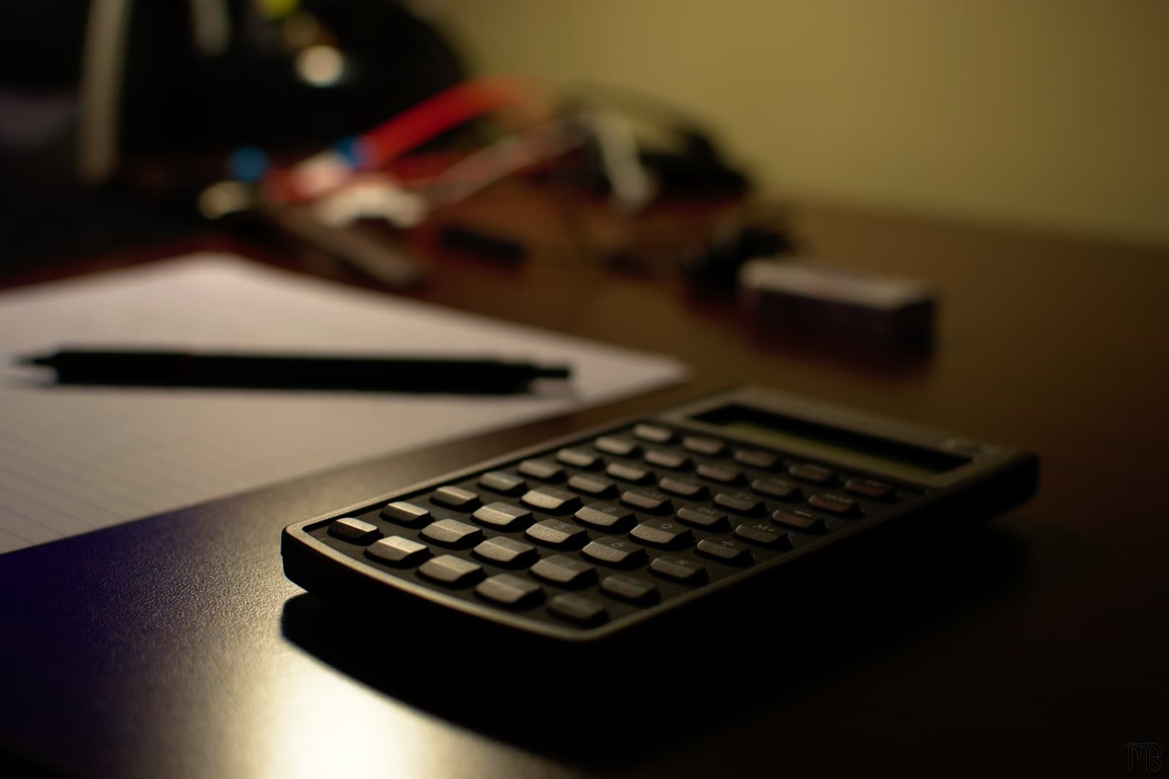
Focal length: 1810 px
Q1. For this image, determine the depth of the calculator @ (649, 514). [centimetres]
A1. About 34.7 centimetres.

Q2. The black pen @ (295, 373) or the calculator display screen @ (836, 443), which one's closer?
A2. The calculator display screen.

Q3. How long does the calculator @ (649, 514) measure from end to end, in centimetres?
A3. About 14.5 centimetres.

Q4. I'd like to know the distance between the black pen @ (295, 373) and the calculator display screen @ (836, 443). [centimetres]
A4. About 14.6 centimetres.

